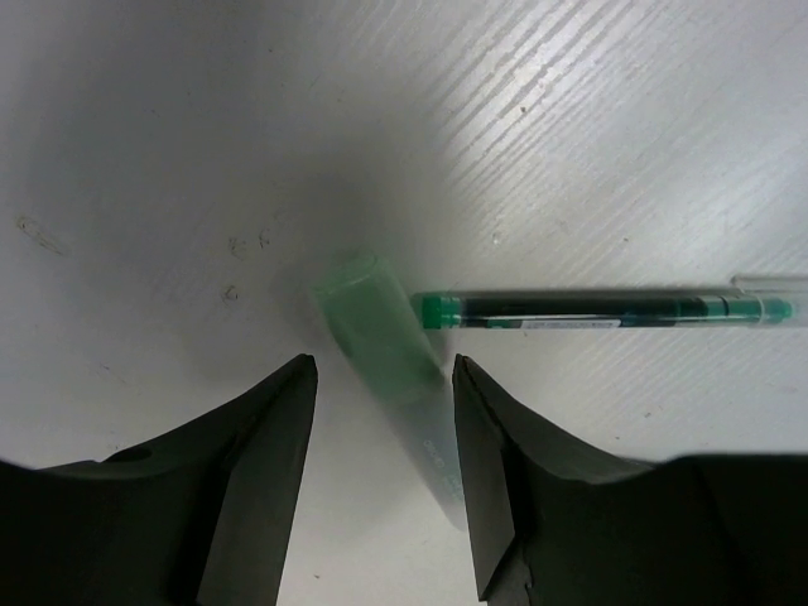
lateral gap to the green pen near [755, 302]: 11.4 cm right.
